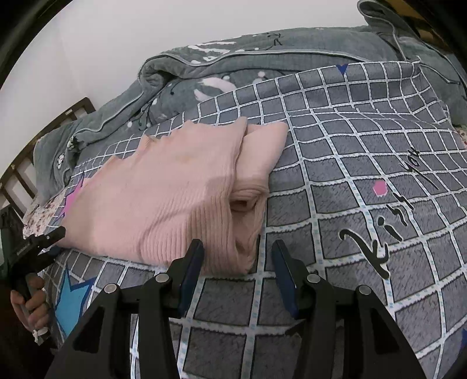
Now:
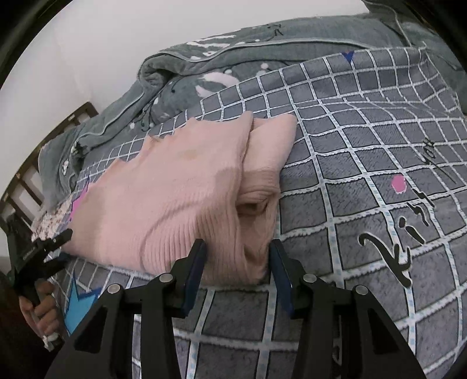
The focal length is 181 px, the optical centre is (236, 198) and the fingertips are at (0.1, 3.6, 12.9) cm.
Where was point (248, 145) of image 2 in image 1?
[241, 149]
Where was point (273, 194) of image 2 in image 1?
[262, 193]
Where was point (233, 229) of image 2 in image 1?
[226, 227]
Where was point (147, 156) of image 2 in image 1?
[143, 156]
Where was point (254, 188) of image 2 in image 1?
[245, 187]
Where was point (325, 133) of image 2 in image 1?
[313, 141]
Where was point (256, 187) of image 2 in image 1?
[247, 186]
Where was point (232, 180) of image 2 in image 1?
[226, 182]
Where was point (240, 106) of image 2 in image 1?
[235, 111]
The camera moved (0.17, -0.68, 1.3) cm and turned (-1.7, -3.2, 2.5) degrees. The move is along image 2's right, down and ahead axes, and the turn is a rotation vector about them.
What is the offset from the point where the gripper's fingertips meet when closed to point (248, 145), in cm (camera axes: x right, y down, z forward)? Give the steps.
Match in image 1: (241, 149)
Lens distortion: small
With the camera's turn undone = (241, 149) rotated by (1.7, 3.2, -2.5) degrees = (249, 143)
Parallax in y = 143 - 145 = -2 px, too small to triangulate
Depth: about 18.3 cm
Right of the camera: about 1.2 cm
Down from the camera: about -5.6 cm
From the fingertips = (right, down, depth) - fingertips = (1.2, -5.6, 18.3) - (0.1, 3.6, 12.9) = (1.1, -9.2, 5.4) cm
Would closing now pinch that exact spot? no
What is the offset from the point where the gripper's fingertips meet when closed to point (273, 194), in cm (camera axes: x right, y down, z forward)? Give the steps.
Match in image 1: (262, 193)
Lens distortion: small
With the camera's turn undone = (262, 193) rotated by (1.7, 3.2, -2.5) degrees = (272, 186)
Parallax in y = 186 - 194 = -8 px, too small to triangulate
Depth: about 13.8 cm
Right of the camera = (x - centre x) * depth / focal length = (273 - 236) * 13.8 / 181 = 2.8 cm
Down from the camera = (y - centre y) * depth / focal length = (194 - 198) * 13.8 / 181 = -0.3 cm
From the fingertips = (right, down, depth) - fingertips = (2.8, -0.3, 13.8) - (0.1, 3.6, 12.9) = (2.7, -3.9, 0.9) cm
Would closing now pinch that exact spot? no
